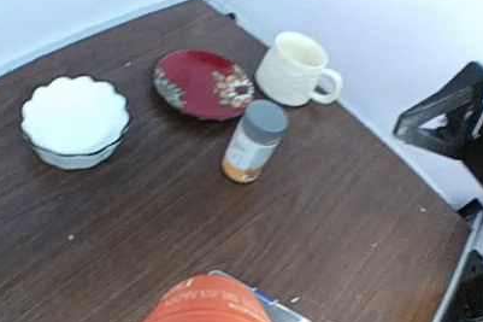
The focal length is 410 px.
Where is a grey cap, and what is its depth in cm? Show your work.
Location: (265, 121)
Endpoints: (246, 112), (284, 131)
Apparent span = sqrt((284 - 246)^2 + (131 - 112)^2) = 42 px
True span ≈ 4.9 cm
Depth = focal length * true span / apparent span = 410 * 4.9 / 42 = 47.8 cm
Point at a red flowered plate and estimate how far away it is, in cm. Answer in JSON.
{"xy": [206, 86], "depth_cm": 61.6}
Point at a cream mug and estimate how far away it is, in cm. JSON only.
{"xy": [292, 68], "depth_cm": 58.7}
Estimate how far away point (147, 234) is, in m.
0.47
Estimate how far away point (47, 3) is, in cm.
55.0
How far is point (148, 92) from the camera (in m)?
0.59
